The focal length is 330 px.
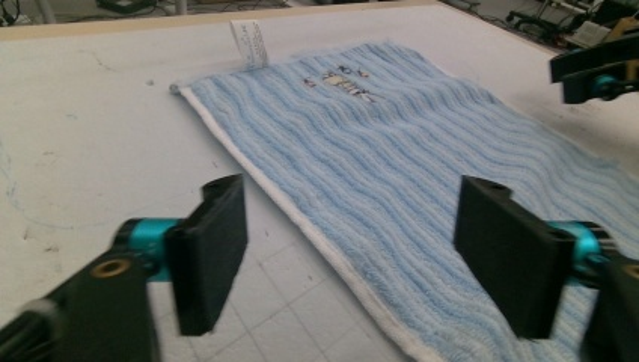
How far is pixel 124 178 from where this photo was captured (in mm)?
175

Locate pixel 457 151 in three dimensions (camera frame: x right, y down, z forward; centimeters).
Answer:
(10.4, -2.2, 24.7)

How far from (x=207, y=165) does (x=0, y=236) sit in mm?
94

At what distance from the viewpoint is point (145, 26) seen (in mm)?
310

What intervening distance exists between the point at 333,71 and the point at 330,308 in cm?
23.1

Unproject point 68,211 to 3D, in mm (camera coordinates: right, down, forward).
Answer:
(-120, 15, 155)

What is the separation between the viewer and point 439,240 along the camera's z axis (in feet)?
0.600

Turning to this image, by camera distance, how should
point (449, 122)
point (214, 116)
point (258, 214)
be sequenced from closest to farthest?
point (258, 214) → point (214, 116) → point (449, 122)

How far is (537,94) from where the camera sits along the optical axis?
361 mm

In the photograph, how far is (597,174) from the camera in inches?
10.38

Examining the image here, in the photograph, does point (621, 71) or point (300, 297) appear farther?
point (621, 71)

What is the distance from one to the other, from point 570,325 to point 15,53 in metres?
0.393

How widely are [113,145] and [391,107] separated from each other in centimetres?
20.4

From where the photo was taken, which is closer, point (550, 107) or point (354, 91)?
point (354, 91)

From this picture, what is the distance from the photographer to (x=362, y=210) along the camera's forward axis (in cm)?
18.9

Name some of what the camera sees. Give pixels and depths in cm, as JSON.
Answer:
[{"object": "little embroidered motif", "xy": [342, 79], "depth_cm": 30.2}, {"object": "small label", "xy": [250, 39], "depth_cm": 26.8}]

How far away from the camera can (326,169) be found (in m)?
0.208

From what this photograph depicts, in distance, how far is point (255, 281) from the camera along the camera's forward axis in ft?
0.481
